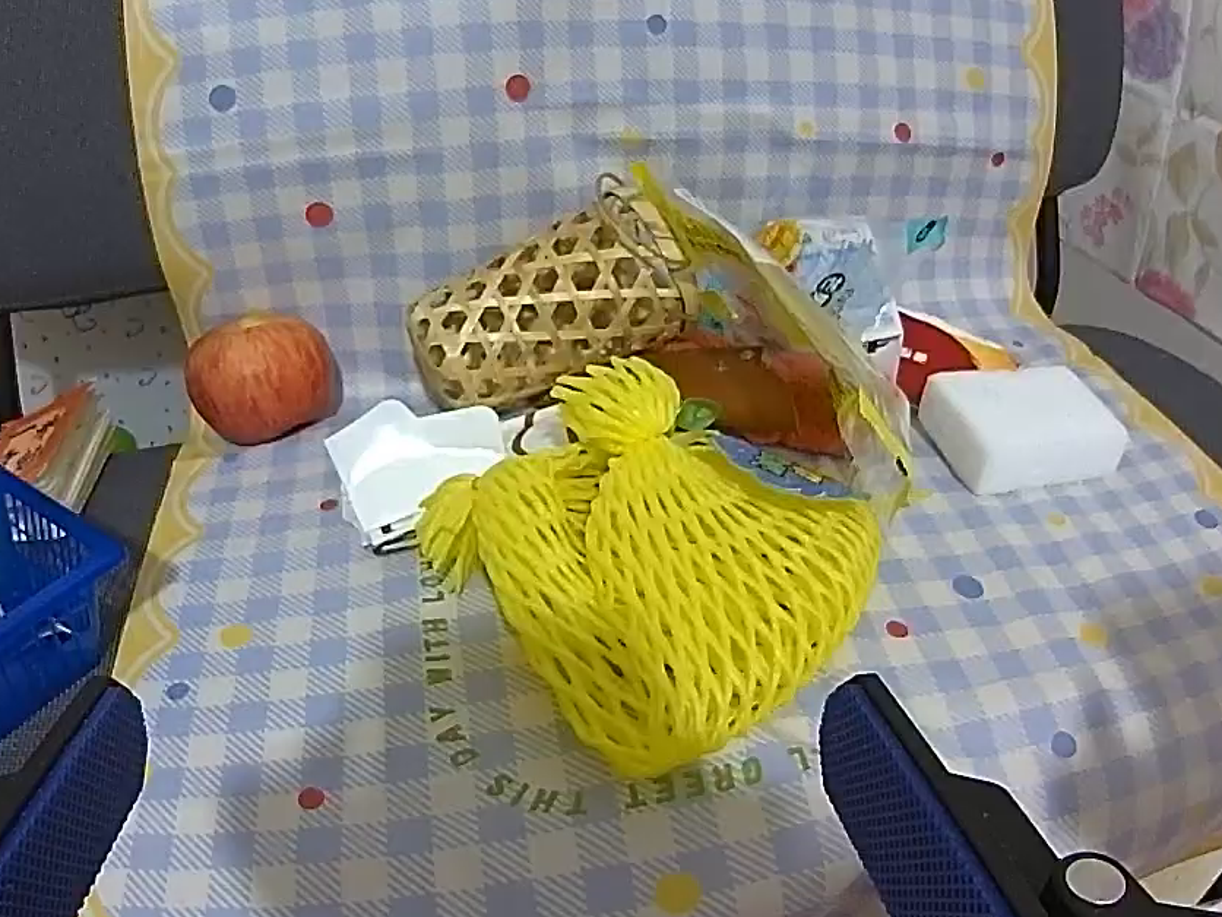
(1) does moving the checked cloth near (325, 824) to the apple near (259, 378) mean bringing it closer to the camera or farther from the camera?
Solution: farther
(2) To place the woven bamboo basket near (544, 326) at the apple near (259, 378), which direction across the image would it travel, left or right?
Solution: left
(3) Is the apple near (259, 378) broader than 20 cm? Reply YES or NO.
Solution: NO.
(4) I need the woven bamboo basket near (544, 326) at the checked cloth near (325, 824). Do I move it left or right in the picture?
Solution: left
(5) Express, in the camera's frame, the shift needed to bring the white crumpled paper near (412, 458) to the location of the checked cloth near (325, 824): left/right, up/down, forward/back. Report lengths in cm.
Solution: 2.3 to the left, 12.1 down, 11.0 back
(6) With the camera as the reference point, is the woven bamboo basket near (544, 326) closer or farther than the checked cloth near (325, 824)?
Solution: farther
